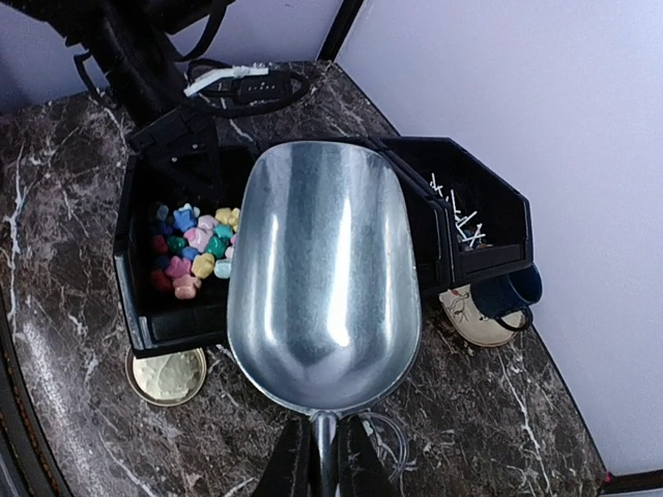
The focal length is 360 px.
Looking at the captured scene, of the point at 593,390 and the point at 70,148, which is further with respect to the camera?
the point at 593,390

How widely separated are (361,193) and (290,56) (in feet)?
2.51

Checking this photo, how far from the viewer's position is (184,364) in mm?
341

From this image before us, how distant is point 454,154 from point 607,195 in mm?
278

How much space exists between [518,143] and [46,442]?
76.1 centimetres

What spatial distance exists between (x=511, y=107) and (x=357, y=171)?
20.68 inches

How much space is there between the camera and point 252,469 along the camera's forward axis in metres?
0.31

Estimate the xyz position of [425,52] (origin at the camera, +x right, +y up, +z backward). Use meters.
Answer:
(0.199, 0.379, -0.593)

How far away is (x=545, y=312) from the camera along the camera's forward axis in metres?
0.56

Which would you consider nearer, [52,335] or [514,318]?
[52,335]

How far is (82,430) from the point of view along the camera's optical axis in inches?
10.48

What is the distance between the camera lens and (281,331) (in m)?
0.10

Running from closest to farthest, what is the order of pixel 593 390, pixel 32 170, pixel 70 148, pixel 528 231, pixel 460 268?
pixel 460 268 < pixel 528 231 < pixel 32 170 < pixel 70 148 < pixel 593 390

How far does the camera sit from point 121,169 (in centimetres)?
42.2

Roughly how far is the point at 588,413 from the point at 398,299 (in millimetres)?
719

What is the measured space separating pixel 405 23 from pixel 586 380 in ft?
2.56

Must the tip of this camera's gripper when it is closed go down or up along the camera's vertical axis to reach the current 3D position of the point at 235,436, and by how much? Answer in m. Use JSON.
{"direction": "down", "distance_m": 0.142}

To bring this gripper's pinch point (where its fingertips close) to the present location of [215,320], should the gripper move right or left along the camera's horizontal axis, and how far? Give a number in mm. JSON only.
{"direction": "left", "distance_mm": 69}

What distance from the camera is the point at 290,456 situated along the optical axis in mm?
70

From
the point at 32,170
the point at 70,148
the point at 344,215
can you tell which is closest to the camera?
the point at 344,215

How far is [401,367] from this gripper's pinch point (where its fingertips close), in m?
0.03

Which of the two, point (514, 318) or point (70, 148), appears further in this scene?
point (514, 318)

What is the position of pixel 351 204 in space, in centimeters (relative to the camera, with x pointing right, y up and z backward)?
(1.0, 1.6, -12.4)

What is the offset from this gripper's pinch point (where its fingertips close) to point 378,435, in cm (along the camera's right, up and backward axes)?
(6.7, -17.0, -28.5)

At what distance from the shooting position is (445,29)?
0.54 metres

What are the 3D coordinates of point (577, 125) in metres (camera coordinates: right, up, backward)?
(0.391, 0.188, -0.422)

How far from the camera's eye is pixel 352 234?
0.12 meters
